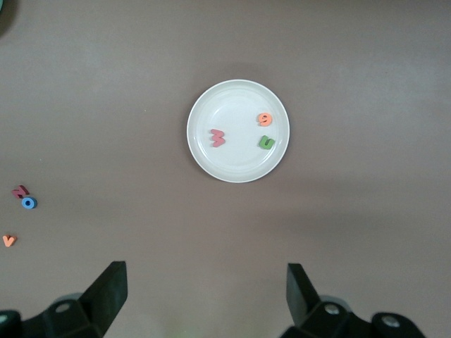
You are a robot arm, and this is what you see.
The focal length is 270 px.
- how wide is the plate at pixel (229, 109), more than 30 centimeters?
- No
